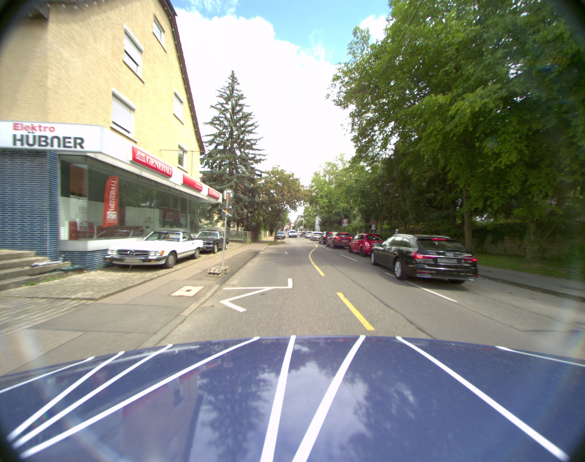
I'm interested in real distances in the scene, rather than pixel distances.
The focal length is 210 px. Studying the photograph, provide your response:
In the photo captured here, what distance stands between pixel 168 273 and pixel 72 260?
8.16 feet

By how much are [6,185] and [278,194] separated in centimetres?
1795

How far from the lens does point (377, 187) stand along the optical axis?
22.6 metres

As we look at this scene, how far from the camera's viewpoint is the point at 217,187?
69.5ft

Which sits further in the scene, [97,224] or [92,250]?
[97,224]

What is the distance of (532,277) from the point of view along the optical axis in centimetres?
740

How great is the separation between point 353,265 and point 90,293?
9.17 metres

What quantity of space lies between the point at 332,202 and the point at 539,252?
34.9 meters

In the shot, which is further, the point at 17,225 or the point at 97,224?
the point at 97,224

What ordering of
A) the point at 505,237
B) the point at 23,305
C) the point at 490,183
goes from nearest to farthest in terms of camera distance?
the point at 23,305
the point at 490,183
the point at 505,237

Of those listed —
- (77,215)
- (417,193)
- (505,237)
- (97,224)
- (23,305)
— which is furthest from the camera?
(417,193)

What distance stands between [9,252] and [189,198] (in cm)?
890

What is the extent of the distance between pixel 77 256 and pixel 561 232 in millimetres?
20518

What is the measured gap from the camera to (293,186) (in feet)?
74.3

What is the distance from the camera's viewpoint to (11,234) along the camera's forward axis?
18.4 ft

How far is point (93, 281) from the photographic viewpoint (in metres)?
5.80

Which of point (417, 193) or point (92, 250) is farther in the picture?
point (417, 193)

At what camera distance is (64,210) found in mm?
6310

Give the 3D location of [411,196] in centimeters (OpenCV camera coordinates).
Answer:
(879, -272, 1531)

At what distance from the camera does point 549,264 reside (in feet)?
31.9

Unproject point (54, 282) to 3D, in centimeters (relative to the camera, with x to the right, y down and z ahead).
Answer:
(-607, 124, 520)

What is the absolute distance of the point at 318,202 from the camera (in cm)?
4718

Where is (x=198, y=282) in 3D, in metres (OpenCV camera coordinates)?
(-2.89, 1.49, 6.27)
